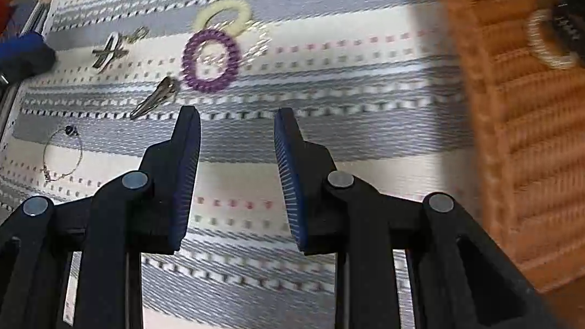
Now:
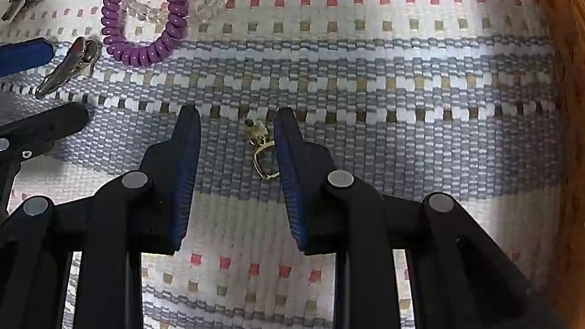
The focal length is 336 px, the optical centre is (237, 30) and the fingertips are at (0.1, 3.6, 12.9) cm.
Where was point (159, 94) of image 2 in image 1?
[223, 108]
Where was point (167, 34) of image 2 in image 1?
[227, 72]
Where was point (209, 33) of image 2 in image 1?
[252, 70]
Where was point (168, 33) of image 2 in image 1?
[227, 71]
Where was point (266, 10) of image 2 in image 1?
[287, 55]
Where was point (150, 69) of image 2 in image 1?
[216, 94]
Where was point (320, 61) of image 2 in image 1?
[319, 81]
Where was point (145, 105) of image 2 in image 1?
[214, 116]
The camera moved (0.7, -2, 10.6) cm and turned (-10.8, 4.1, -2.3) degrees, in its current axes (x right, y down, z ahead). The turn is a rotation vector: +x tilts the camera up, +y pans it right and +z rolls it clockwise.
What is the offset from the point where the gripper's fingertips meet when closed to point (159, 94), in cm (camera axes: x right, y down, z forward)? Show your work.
Same point in image 1: (223, 108)
Lens distortion: small
With the camera's turn undone = (223, 108) rotated by (10.8, -4.1, 2.3) degrees = (198, 42)
Shift in y = 42 - 94 = -52 px
Pixels from centre = 42 - 30 = 12 px
Depth = (focal length × move down - pixels from centre × move ahead) / shift = (336 × (-2) - 12 × 10.6) / (-52) = (-672 - 127.2) / (-52) = -799.2 / (-52) = 15.4 cm
Right of the camera = (x - centre x) × depth / focal length = (159 - 237) × 15.4 / 336 = -3.6 cm
Down from the camera = (y - centre y) × depth / focal length = (94 - 30) × 15.4 / 336 = 2.9 cm
From the fingertips = (right, down, depth) - fingertips = (-3.6, 2.9, 15.4) - (0.1, 3.6, 12.9) = (-3.7, -0.7, 2.5) cm
Is that point where the fingertips would close? no
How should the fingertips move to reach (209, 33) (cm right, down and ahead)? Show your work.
Same point in image 1: (252, 70)
Lens distortion: small
With the camera's turn undone = (252, 70) rotated by (10.8, -4.1, 2.3) degrees = (228, 7)
Shift in y = 7 - 33 = -26 px
Pixels from centre = 7 - 30 = -23 px
Depth = (focal length × move down - pixels from centre × move ahead) / shift = (336 × (-2) - (-23) × 10.6) / (-26) = (-672 - (-243.8)) / (-26) = -428.2 / (-26) = 16.5 cm
Right of the camera = (x - centre x) × depth / focal length = (209 - 237) × 16.5 / 336 = -1.4 cm
Down from the camera = (y - centre y) × depth / focal length = (33 - 30) × 16.5 / 336 = 0.1 cm
From the fingertips = (right, down, depth) - fingertips = (-1.4, 0.1, 16.5) - (0.1, 3.6, 12.9) = (-1.5, -3.5, 3.6) cm
Is that point where the fingertips would close? no
